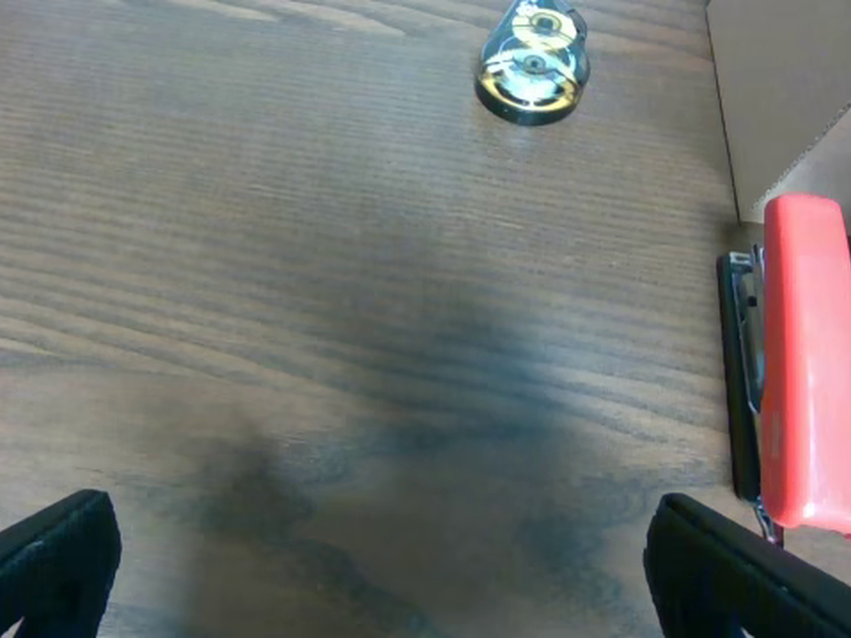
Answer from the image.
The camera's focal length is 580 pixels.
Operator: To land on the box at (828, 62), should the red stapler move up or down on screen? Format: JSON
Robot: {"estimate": "up"}
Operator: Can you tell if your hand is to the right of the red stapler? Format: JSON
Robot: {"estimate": false}
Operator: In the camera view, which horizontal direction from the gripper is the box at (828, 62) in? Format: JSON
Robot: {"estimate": "right"}
